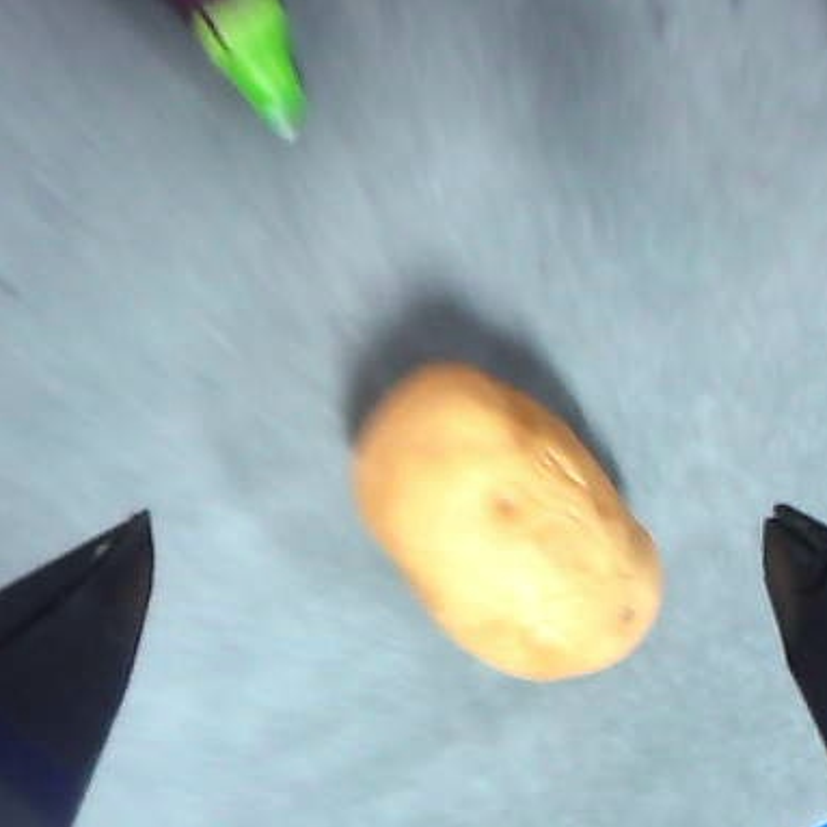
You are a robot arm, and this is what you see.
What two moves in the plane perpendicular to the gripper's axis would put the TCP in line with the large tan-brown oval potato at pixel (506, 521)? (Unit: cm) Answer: Right: 1.1 cm; down: 5.0 cm.
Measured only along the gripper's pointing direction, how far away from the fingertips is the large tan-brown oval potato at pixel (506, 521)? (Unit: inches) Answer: Approx. 3.5 in.
